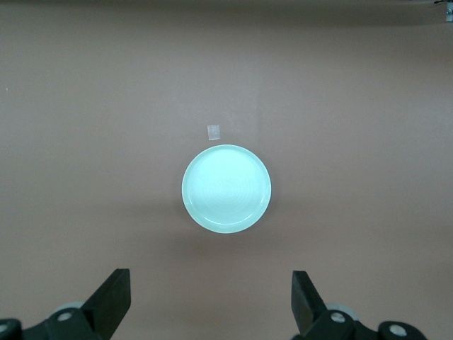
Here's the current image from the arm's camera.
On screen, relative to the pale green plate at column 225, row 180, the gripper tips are lower.
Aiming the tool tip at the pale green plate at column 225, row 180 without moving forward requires 0.00 meters right and 0.01 meters up.
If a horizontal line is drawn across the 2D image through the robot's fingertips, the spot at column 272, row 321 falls below it.
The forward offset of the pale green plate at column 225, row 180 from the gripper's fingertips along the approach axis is 0.42 meters.
